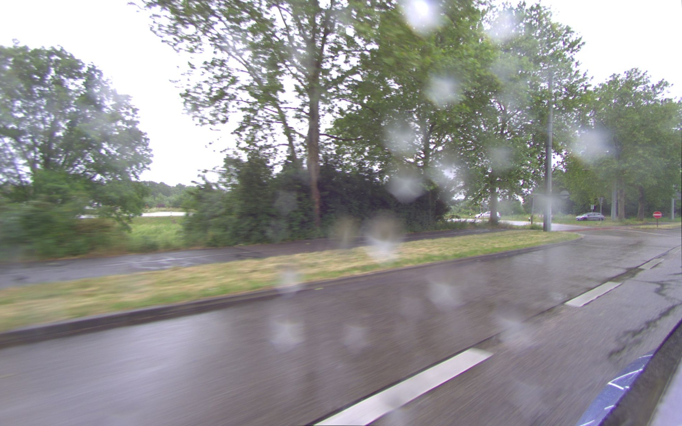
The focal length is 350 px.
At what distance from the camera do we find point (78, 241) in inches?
385

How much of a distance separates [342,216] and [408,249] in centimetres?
613

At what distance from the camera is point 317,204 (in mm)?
16907

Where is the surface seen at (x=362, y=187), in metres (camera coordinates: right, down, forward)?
(1.46, -1.14, 19.73)

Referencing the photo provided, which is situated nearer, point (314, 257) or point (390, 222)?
point (314, 257)

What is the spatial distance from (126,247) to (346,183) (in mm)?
11244

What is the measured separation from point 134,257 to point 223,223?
13.2 ft

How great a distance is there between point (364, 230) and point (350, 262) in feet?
33.8

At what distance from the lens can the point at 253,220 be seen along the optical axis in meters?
14.6

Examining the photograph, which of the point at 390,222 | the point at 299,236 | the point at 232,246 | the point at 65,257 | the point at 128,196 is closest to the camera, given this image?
the point at 65,257

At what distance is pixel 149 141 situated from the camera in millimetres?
42582

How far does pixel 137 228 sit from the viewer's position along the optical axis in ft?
181

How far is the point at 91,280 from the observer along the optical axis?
6817 millimetres

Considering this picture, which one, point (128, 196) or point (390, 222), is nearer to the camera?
point (390, 222)

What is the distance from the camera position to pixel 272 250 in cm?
1205

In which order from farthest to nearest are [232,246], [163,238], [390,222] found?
[390,222]
[232,246]
[163,238]

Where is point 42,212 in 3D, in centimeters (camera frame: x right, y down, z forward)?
(-802, 10, 961)

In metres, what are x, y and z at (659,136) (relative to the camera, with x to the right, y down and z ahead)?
(33.75, -7.28, 36.87)

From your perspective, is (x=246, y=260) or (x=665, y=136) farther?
(x=665, y=136)

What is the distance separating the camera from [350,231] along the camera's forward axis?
60.0ft

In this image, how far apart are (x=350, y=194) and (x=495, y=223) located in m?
19.2

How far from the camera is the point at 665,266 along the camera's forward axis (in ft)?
31.9

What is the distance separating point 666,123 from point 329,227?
4203cm
